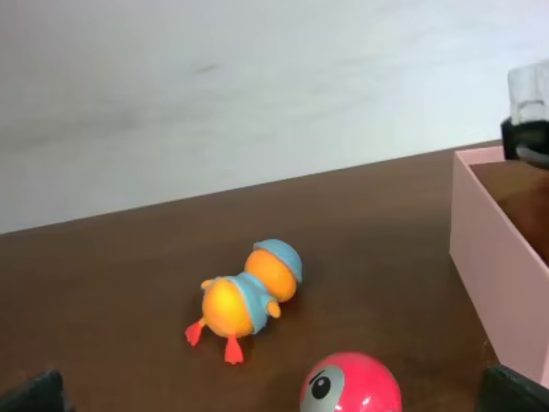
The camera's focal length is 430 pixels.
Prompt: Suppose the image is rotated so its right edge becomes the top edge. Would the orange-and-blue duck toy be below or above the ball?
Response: below

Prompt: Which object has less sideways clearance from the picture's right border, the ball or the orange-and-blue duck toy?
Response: the ball

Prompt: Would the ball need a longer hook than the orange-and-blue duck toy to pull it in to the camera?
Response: no

